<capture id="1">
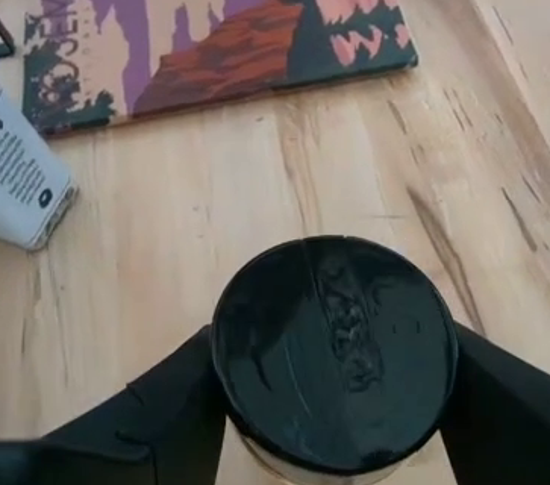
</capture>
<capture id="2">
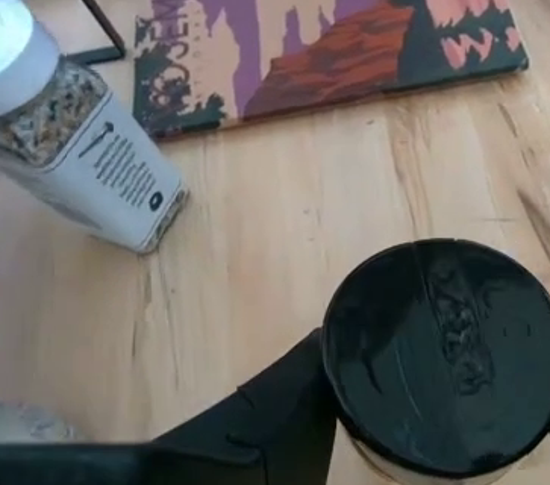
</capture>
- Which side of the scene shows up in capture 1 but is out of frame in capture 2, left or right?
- Right.
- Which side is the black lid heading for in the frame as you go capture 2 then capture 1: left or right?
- Left.
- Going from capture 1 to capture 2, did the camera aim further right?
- No.
